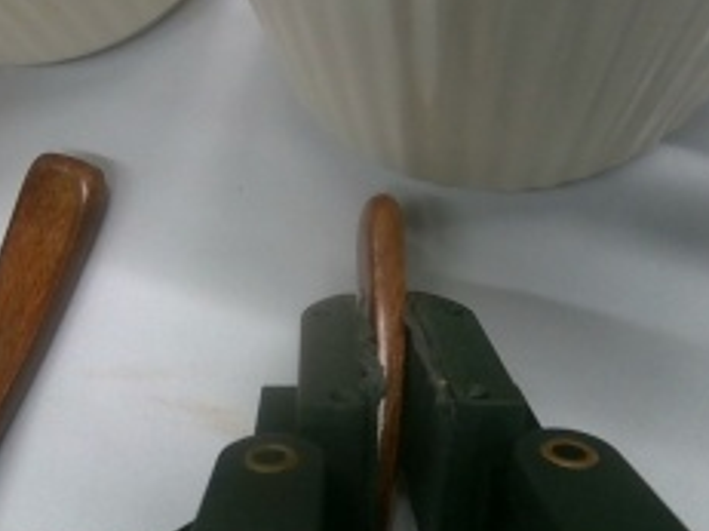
The spot at (449, 207) is at a depth of 12.0 cm.
The range from the camera to the spot at (250, 425) is 11.2 cm.
The z-distance from the camera to the spot at (130, 468) is 11.2 cm.
Of the spot at (474, 53) and the spot at (93, 118), the more remote from the camera is the spot at (93, 118).
Relative to the camera, the spot at (65, 498) sits at a depth of 11.2 cm.
Measured from the camera, the spot at (50, 161) is 12.3 cm away.
The Euclidean distance from the spot at (449, 207) to the spot at (93, 118) measures 7.4 cm.
